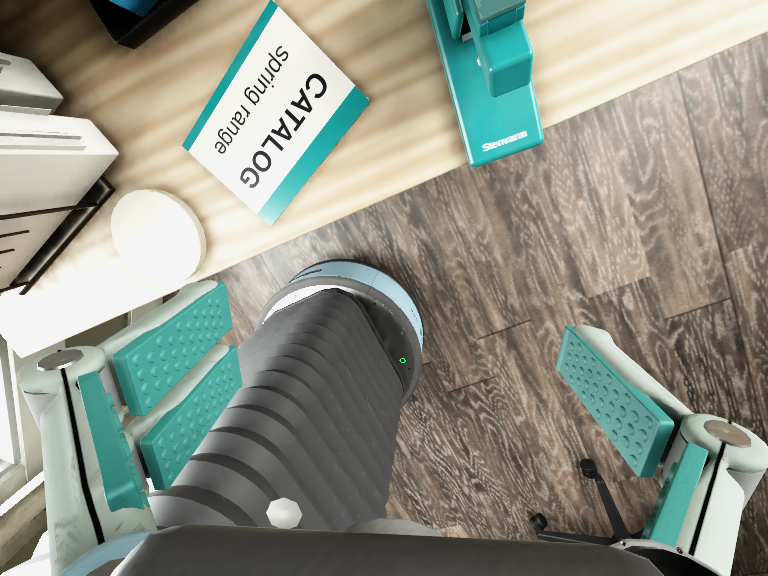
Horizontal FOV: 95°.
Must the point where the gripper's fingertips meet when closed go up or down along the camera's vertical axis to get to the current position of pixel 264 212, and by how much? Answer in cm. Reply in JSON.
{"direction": "up", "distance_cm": 9.4}

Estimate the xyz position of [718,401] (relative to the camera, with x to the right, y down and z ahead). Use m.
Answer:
(1.101, 0.373, 1.159)

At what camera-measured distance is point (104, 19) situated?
29.3 centimetres

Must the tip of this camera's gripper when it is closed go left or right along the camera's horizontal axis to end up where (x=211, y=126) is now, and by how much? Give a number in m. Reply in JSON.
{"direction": "left", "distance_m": 0.164}

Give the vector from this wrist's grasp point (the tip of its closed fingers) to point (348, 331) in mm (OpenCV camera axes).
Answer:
(-87, 82, 689)

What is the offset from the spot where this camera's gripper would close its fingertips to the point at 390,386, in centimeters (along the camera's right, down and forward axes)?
(1.3, 23.6, 78.5)

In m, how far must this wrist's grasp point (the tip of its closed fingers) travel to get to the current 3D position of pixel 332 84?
0.261

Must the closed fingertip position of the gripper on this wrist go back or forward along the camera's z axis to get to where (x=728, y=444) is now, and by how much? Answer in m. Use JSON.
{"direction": "back", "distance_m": 0.057}

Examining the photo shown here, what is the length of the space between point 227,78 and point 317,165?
0.345ft

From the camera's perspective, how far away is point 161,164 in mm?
349

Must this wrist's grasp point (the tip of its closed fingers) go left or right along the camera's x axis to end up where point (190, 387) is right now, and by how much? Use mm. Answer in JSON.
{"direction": "left", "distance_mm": 65}

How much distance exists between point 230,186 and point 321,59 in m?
0.142

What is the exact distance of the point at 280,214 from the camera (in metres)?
0.346

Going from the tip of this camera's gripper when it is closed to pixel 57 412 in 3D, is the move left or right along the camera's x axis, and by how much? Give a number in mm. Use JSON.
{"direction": "left", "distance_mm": 67}

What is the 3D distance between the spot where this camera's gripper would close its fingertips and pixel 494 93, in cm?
18.3

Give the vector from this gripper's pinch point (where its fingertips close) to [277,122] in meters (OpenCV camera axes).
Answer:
(-0.100, -0.168, 0.185)

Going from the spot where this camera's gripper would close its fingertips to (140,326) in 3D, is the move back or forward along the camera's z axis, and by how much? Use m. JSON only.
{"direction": "back", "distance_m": 0.039}

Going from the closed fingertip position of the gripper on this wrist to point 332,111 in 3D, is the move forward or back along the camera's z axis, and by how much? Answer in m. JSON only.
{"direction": "forward", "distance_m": 0.176}

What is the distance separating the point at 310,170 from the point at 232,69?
0.344 ft

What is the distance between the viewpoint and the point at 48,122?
0.293 metres
